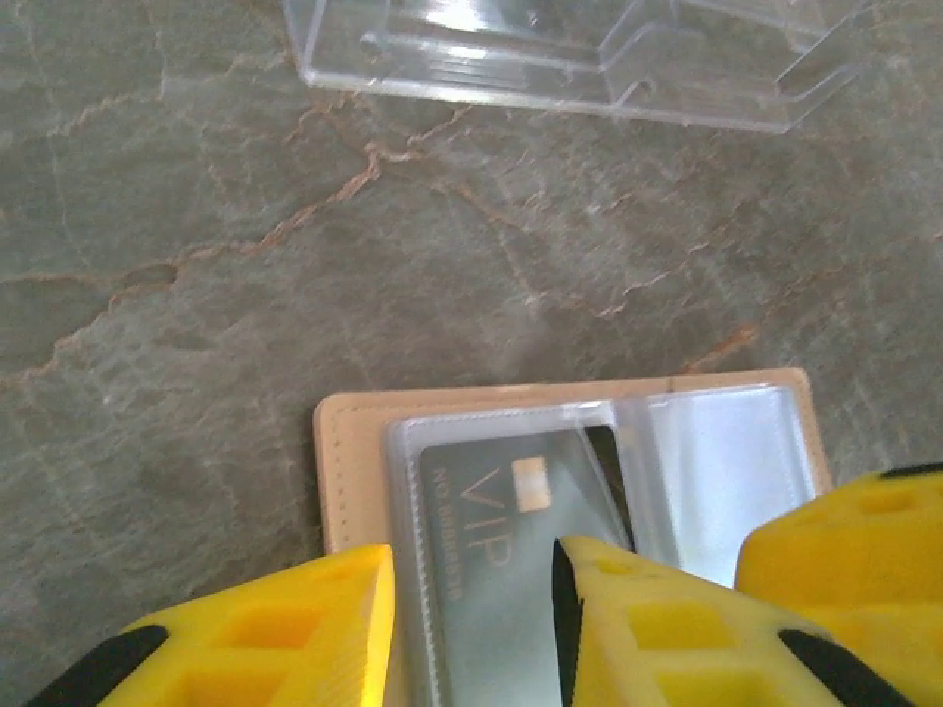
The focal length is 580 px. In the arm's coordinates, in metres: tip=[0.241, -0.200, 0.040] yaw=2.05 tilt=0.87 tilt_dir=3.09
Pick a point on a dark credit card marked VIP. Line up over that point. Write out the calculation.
Dark credit card marked VIP: at (486, 516)
Where the gripper would land: (400, 559)
Offset right in the picture ~ 0.020 m
Offset up in the picture ~ 0.008 m
Picture right, in the arm's axes = (cos(yaw), sin(yaw)) = (cos(2.05), sin(2.05)) = (-0.461, 0.887)
Picture up, in the arm's axes = (-sin(yaw), cos(yaw)) = (-0.887, -0.461)
Move = offset right * picture right + offset up * picture up = 0.020 * (-0.461, 0.887) + 0.008 * (-0.887, -0.461) = (-0.016, 0.014) m
Goal = tip + move = (0.241, -0.200) + (-0.016, 0.014) = (0.225, -0.186) m
Length of the move = sqrt((-0.016)**2 + 0.014**2) = 0.021 m
Lined up before moving (within 0.02 m)? 0.021 >= 0.02, so no
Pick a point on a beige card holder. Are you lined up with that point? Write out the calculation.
Beige card holder: at (346, 458)
Where the gripper would land: (400, 559)
Offset right in the picture ~ -0.011 m
Offset up in the picture ~ 0.019 m
Picture right, in the arm's axes = (cos(yaw), sin(yaw)) = (cos(2.05), sin(2.05)) = (-0.461, 0.887)
Picture up, in the arm's axes = (-sin(yaw), cos(yaw)) = (-0.887, -0.461)
Move = offset right * picture right + offset up * picture up = -0.011 * (-0.461, 0.887) + 0.019 * (-0.887, -0.461) = (-0.012, -0.019) m
Goal = tip + move = (0.241, -0.200) + (-0.012, -0.019) = (0.229, -0.219) m
Length of the move = sqrt((-0.012)**2 + (-0.019)**2) = 0.022 m
Lined up (within 0.02 m)? 0.022 >= 0.02, so no
